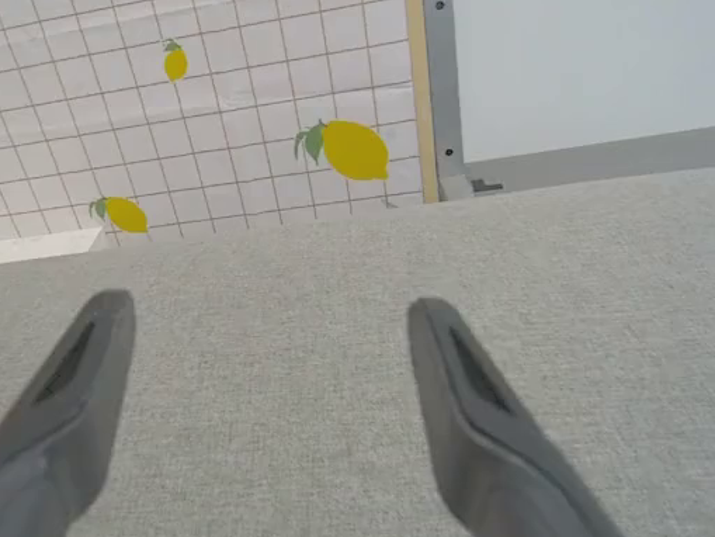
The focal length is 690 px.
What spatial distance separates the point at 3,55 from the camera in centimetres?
81.5

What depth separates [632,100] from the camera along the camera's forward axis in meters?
1.047

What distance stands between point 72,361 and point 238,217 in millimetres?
853

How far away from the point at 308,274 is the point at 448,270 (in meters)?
0.070

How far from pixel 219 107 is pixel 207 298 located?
0.565m

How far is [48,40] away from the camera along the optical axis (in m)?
0.808

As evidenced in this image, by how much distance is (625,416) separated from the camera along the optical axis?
25.5 cm

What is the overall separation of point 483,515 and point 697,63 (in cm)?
108.4

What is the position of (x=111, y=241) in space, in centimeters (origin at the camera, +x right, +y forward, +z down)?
(-34.9, 95.5, -3.9)

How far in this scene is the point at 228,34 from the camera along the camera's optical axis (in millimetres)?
814

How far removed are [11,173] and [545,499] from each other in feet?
3.192

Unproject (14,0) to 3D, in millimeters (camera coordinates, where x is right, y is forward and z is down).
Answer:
(-413, 782, -326)

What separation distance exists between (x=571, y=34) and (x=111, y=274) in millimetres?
810

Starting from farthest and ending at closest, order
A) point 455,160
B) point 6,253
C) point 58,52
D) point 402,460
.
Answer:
1. point 455,160
2. point 6,253
3. point 58,52
4. point 402,460

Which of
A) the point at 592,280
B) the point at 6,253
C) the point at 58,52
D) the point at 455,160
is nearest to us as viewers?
the point at 592,280

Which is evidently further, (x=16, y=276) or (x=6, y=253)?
(x=6, y=253)

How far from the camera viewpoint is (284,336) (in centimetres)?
31.3

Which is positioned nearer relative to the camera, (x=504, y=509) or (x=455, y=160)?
(x=504, y=509)

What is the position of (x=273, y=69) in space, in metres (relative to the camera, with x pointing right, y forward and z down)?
(-0.102, 0.837, -0.243)

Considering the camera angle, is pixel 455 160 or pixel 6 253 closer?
pixel 6 253

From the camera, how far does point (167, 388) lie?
0.944ft

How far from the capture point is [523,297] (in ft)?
1.051

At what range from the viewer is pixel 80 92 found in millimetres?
845
